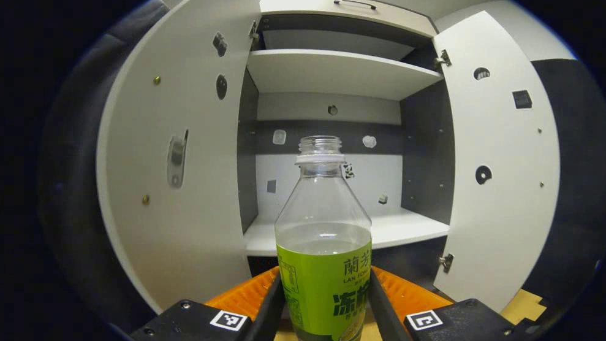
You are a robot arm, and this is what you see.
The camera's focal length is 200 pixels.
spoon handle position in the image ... Not in this picture.
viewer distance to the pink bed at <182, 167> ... Not found.
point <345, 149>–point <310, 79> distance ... 10 inches.
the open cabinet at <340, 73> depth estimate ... 18 inches.
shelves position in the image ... <407, 229>
